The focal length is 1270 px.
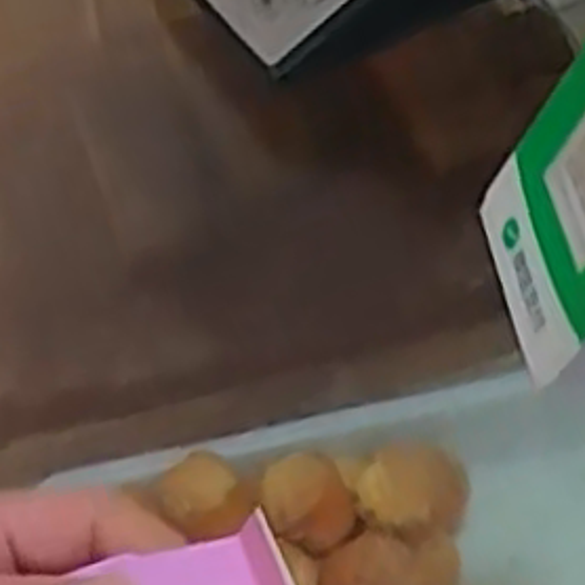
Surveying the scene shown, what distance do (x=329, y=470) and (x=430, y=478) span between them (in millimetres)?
65

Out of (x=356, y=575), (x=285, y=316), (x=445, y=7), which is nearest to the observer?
(x=445, y=7)

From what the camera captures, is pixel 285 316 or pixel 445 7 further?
pixel 285 316

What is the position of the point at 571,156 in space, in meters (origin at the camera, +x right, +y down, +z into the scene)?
(0.120, -0.059, 0.549)

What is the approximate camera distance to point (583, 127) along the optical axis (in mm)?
541

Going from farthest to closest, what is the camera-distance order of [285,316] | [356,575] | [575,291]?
1. [285,316]
2. [356,575]
3. [575,291]

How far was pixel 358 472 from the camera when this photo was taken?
81.5cm

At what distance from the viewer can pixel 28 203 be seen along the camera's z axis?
96.9cm

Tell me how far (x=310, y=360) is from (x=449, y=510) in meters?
0.156

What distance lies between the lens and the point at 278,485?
0.812 m

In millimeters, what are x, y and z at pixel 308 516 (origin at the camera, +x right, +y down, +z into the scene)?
(10, 142, 807)

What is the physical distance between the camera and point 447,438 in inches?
33.69

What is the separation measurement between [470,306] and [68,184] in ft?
1.035

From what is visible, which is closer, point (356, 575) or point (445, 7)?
point (445, 7)

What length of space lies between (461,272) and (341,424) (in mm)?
135

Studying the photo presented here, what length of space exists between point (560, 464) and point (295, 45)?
40.3 centimetres

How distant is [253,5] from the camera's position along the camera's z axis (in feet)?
2.175

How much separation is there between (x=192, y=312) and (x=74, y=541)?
1.983 feet

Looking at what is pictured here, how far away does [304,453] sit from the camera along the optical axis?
32.41 inches

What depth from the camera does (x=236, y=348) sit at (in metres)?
0.881

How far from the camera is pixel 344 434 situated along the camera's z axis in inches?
33.88

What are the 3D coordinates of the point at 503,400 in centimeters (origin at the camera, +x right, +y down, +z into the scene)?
(14.5, 7.4, 87.7)
